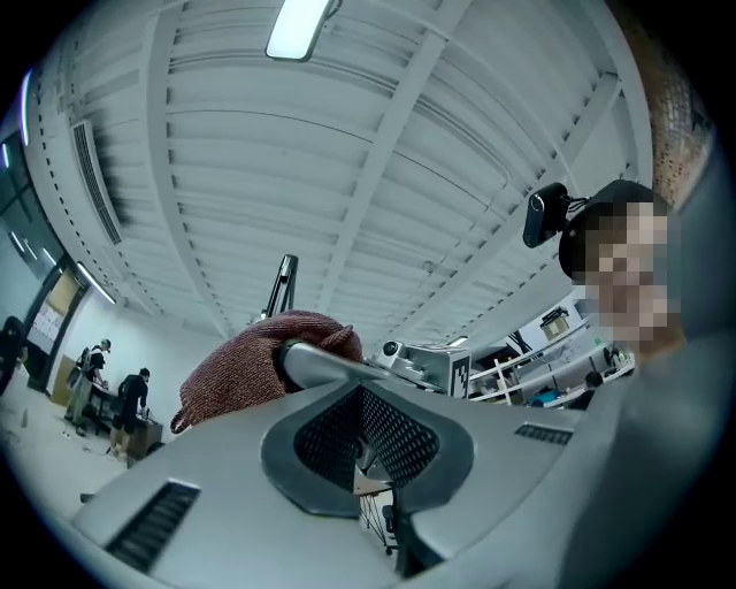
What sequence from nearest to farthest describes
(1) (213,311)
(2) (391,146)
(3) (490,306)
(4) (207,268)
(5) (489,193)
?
(2) (391,146) → (5) (489,193) → (4) (207,268) → (1) (213,311) → (3) (490,306)

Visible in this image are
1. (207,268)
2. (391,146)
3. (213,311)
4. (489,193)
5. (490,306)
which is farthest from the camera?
(490,306)

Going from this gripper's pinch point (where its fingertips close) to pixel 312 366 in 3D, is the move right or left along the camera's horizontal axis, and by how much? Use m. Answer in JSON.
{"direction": "left", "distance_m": 0.044}

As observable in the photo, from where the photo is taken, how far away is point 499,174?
1049 millimetres

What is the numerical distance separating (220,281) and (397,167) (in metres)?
2.384

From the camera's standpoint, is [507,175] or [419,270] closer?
[507,175]

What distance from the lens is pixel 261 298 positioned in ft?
7.271

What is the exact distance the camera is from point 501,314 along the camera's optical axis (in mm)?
2862

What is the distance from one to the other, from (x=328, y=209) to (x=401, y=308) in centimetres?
183.6

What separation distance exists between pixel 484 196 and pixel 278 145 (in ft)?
5.428

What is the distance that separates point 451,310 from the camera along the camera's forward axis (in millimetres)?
2796

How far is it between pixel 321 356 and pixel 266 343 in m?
0.039

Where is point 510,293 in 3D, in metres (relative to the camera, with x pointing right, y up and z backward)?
(2.603, -0.070, -2.560)

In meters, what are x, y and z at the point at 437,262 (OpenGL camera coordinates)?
(0.833, 0.309, -1.866)

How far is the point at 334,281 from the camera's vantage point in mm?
1934

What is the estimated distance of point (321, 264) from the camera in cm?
177.7

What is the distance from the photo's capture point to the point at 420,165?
1.049 meters

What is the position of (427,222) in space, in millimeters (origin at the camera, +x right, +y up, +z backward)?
(565, 605, -1445)

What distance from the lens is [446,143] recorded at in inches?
35.87

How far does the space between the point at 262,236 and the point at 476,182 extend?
192.1cm

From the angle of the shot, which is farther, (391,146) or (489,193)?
(489,193)

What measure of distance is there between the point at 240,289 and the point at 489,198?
117.14 inches

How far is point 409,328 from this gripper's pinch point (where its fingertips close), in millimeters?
2885

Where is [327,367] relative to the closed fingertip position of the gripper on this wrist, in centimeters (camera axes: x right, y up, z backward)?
(-3.4, -0.2, -0.6)

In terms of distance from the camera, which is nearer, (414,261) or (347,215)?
(347,215)

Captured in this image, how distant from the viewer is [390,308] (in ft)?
8.498

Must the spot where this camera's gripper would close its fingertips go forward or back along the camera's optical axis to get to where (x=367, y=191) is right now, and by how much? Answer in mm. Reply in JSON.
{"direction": "forward", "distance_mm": 1038}
